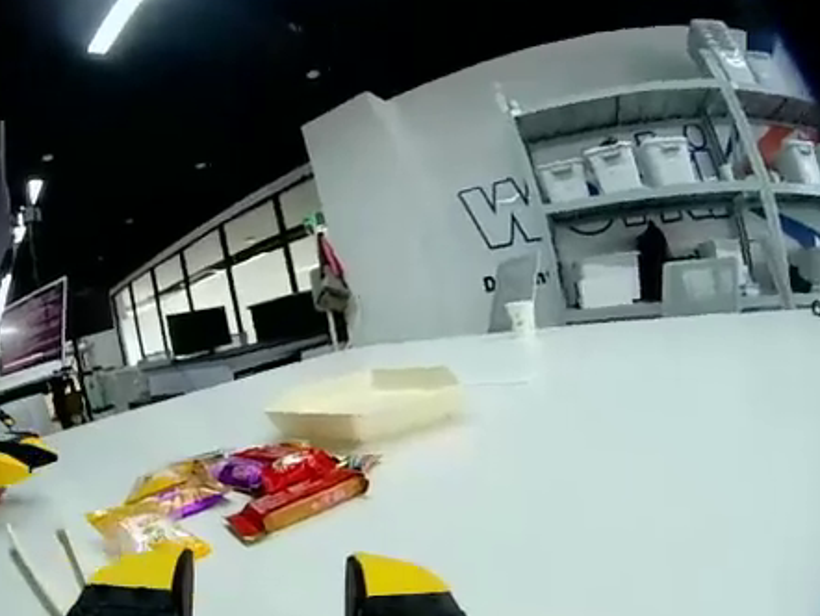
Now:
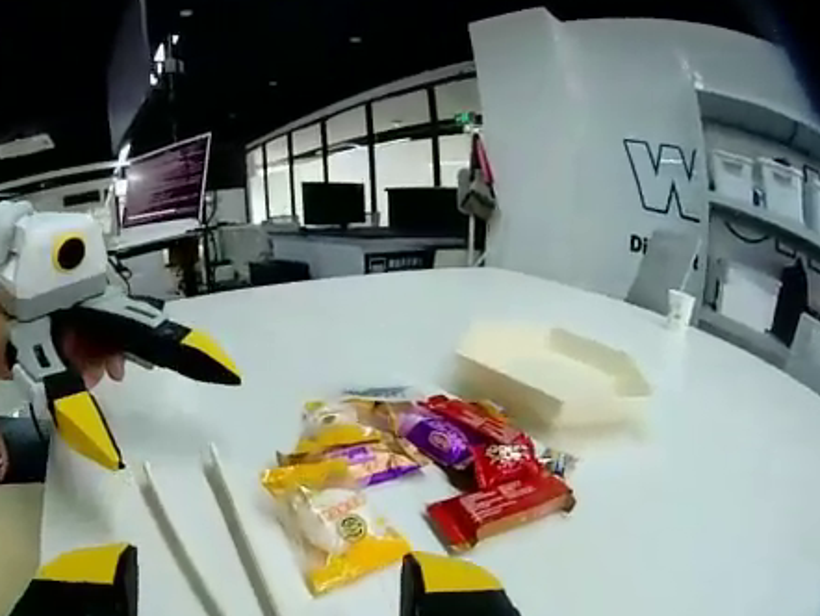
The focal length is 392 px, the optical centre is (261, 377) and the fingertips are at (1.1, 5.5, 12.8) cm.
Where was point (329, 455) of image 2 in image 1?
[145, 499]
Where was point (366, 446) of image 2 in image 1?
[175, 487]
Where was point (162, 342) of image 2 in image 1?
[8, 445]
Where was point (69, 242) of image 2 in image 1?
out of view
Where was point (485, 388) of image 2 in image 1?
[296, 431]
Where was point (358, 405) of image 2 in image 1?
[179, 467]
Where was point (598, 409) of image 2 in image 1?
[401, 412]
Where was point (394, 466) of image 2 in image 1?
[200, 498]
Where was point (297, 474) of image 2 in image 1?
[115, 513]
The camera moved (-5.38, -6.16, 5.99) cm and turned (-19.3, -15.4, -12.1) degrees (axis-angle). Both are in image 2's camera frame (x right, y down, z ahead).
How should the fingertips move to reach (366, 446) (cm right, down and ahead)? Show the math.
In image 1: (175, 487)
Lens distortion: small
With the camera's turn undone = (175, 487) rotated by (19.3, 15.4, 12.1) degrees = (277, 343)
Disparity in y = 343 − 446 = -103 px
Pixels from centre = 343 − 377 = -34 px
Depth = (focal length × move down − pixels from centre × move ahead) / disparity = (392 × (-6.16) − (-34) × 5.99) / (-103) = (-2414.72 − (-203.66)) / (-103) = -2211.06 / (-103) = 21.5 cm
Right of the camera ≈ 6.0 cm
Down from the camera ≈ 3.9 cm
From the fingertips = (right, down, depth) − fingertips = (6.0, 3.9, 21.5) − (1.1, 5.5, 12.8) = (4.9, -1.6, 8.7) cm
If I closed now, would that point be between the fingertips? no
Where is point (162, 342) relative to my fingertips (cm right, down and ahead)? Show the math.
In image 1: (8, 445)
Lens distortion: significant, but it mostly cancels in the depth
With the camera's turn undone = (8, 445) rotated by (19.3, 15.4, 12.1) degrees = (141, 273)
Disparity in y = 273 − 342 = -69 px
Pixels from centre = 273 − 377 = -104 px
Depth = (focal length × move down − pixels from centre × move ahead) / disparity = (392 × (-6.16) − (-104) × 5.99) / (-69) = (-2414.72 − (-622.96)) / (-69) = -1791.76 / (-69) = 26.0 cm
Right of the camera ≈ -6.7 cm
Down from the camera ≈ -2.4 cm
From the fingertips = (right, down, depth) − fingertips = (-6.7, -2.4, 26.0) − (1.1, 5.5, 12.8) = (-7.8, -7.9, 13.2) cm
If I closed now, would that point be between the fingertips? no
